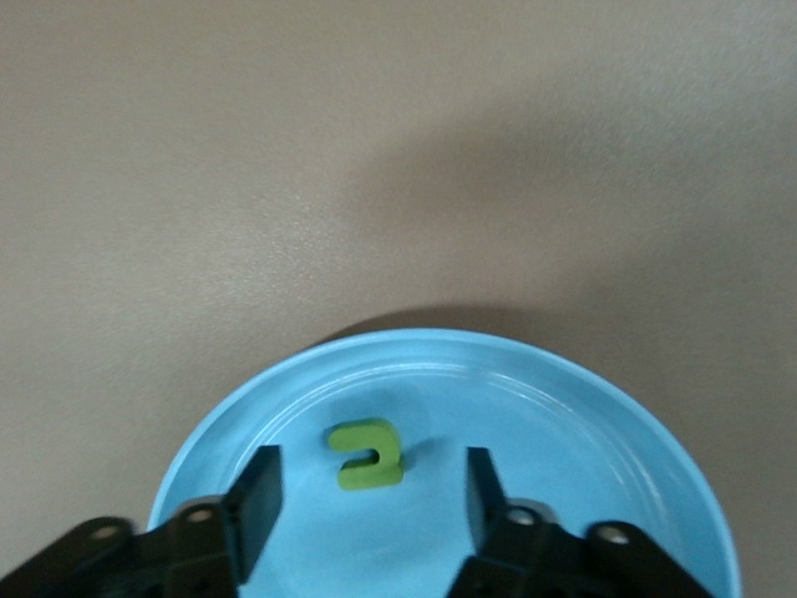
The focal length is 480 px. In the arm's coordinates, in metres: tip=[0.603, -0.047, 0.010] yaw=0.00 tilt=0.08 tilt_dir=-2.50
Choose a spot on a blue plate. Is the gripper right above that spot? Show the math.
Blue plate: pixel (598, 425)
Spot straight below the gripper: (375, 473)
Error right in the image ≈ 0.076 m
Error up in the image ≈ 0.021 m
Image right, in the arm's axes = (cos(yaw), sin(yaw)) = (cos(0.00), sin(0.00)) = (1.000, 0.000)
Image up, in the arm's axes = (-sin(yaw), cos(yaw)) = (0.000, 1.000)
Move = error right × image right + error up × image up = 0.076 × (1.000, 0.000) + 0.021 × (0.000, 1.000) = (0.076, 0.021) m
New position = tip + move = (0.603, -0.047) + (0.076, 0.021) = (0.679, -0.026) m
Distance to move = √(0.076² + 0.021²) = 0.079 m
Lined up (within 0.02 m)? 0.079 ≥ 0.02, so no
